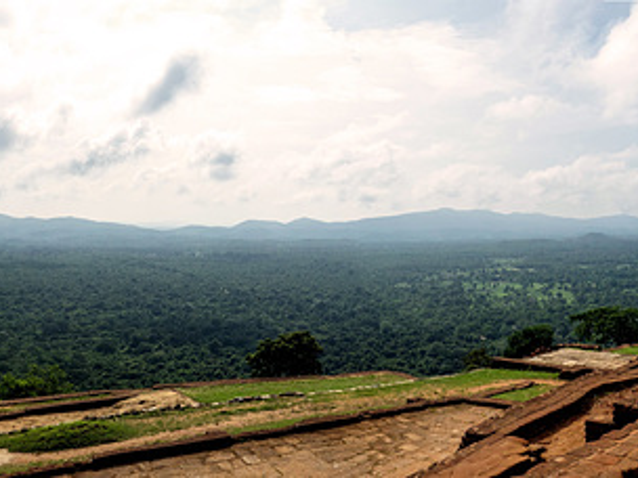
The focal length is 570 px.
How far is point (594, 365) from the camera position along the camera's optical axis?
14.5 meters

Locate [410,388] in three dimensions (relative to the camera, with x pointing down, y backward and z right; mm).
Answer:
(3760, -14149, 2347)

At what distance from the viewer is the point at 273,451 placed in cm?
881

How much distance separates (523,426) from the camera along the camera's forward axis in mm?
6538

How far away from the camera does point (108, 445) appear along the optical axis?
10.1 m

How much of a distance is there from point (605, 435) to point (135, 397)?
1342 centimetres

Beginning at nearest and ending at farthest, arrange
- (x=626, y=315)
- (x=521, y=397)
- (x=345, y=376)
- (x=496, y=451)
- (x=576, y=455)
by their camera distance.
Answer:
(x=576, y=455), (x=496, y=451), (x=521, y=397), (x=345, y=376), (x=626, y=315)

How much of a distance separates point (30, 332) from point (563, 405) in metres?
81.7

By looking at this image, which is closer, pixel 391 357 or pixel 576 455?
pixel 576 455

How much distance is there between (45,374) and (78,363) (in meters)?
5.10

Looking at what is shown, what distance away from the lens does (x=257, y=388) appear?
17006 millimetres

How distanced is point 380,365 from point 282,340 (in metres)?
32.2

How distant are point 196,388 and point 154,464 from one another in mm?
8878

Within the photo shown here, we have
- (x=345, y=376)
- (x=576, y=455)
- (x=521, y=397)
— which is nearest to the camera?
(x=576, y=455)

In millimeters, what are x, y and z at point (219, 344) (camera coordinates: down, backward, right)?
(13926, -78315, -12406)

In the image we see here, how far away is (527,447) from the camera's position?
5.29 meters

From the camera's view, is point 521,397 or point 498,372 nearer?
point 521,397

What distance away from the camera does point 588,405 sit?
25.0ft

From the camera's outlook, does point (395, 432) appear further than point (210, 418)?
No

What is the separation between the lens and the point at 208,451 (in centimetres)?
894

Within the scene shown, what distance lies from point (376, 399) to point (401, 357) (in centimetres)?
5208

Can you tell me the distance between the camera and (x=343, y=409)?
39.4 ft

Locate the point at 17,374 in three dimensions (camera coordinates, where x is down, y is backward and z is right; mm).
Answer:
(11751, -54644, -25426)
